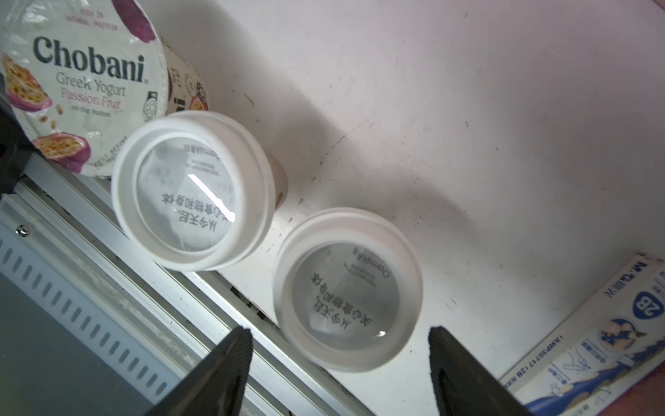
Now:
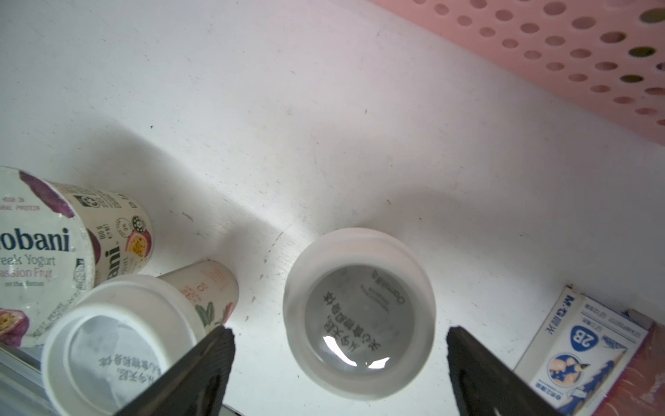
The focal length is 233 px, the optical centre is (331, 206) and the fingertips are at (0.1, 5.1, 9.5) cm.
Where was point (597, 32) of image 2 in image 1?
out of view
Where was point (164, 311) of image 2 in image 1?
[246, 156]
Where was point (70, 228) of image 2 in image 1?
[146, 56]
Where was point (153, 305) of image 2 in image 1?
[235, 144]
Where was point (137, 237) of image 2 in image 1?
[199, 104]
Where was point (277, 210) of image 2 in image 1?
[345, 111]
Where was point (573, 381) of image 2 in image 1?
[623, 347]
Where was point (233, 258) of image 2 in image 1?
[288, 154]
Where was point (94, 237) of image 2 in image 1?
[169, 74]
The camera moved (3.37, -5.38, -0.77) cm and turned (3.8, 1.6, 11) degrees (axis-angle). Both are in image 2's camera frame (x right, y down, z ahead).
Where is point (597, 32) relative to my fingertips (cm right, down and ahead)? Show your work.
Same point in image 1: out of view, so can't triangulate
Depth by eye ≈ 10.5 cm
Right of the camera ≈ 12.1 cm
Down from the camera ≈ -7.4 cm
From the fingertips = (right, down, depth) − fingertips = (12.1, -7.4, 10.5) − (0.1, 5.1, 9.5) = (12.0, -12.5, 1.0) cm
Is that point where the fingertips would close? no
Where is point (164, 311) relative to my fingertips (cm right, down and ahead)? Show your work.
Same point in image 1: (246, 156)
Lens distortion: small, but non-square pixels can throw off triangulation
Depth by eye ≈ 10.8 cm
Right of the camera ≈ -7.8 cm
Down from the camera ≈ 4.5 cm
From the fingertips = (right, down, depth) − fingertips = (-7.8, 4.5, 10.8) − (0.1, 5.1, 9.5) = (-7.9, -0.6, 1.3) cm
Is that point where the fingertips would close? no
